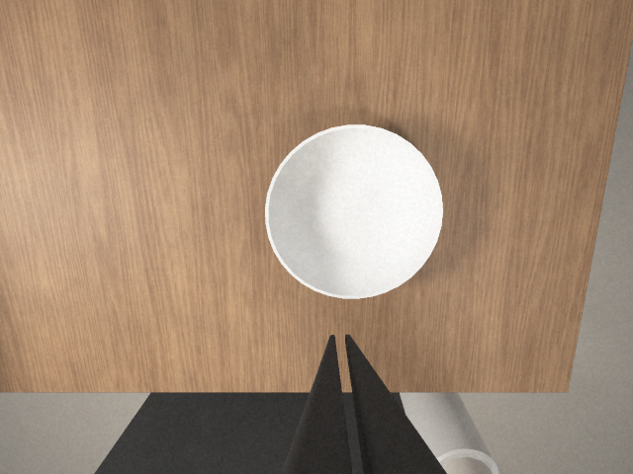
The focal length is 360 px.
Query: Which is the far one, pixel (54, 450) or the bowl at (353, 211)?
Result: pixel (54, 450)
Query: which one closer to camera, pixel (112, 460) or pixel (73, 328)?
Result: pixel (73, 328)
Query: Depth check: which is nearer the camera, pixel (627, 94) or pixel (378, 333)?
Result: pixel (378, 333)
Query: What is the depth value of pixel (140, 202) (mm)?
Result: 387 mm
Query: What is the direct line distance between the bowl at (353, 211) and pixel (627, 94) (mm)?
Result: 1391 mm
